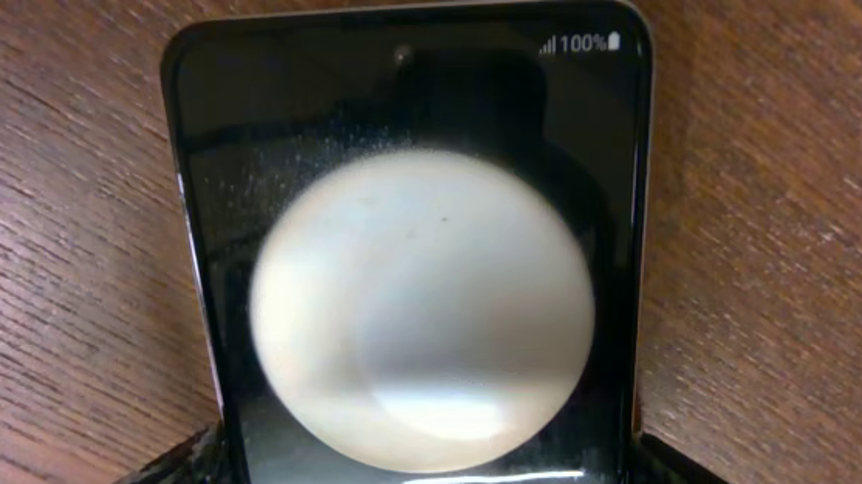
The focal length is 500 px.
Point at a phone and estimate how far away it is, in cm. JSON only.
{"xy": [451, 115], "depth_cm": 7.5}
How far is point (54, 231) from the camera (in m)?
0.088
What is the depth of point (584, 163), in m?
0.077
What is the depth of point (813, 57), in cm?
8.1
